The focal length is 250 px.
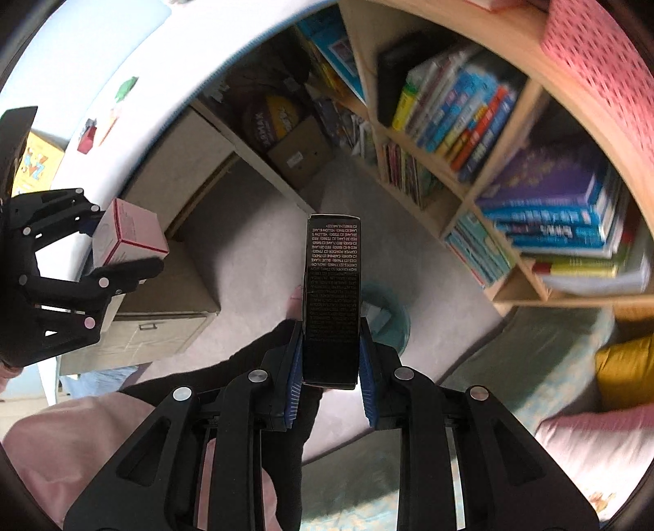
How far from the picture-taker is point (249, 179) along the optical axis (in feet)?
3.402

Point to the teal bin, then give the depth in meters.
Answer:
(386,318), 0.788 meters

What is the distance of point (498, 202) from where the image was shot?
37.6cm

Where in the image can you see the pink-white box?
(128, 238)

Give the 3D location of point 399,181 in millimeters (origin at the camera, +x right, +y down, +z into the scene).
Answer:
(233, -291, 794)

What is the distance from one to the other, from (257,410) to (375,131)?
0.651 meters

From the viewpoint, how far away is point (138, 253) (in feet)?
0.404

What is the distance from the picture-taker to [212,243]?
105.2 cm

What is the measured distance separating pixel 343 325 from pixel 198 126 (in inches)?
14.20

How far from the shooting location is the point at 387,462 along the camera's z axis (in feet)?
1.636

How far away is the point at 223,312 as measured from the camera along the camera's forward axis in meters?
1.007

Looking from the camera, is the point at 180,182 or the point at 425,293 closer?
the point at 180,182

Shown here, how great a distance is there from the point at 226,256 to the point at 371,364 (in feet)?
3.460

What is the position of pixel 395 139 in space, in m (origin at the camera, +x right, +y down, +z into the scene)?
(0.154, -0.300, 0.522)

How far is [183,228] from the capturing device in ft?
3.614

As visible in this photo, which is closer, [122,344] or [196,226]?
[122,344]

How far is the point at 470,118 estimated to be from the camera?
303 mm

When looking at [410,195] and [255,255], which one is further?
[255,255]

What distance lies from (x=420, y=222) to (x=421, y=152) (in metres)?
0.395
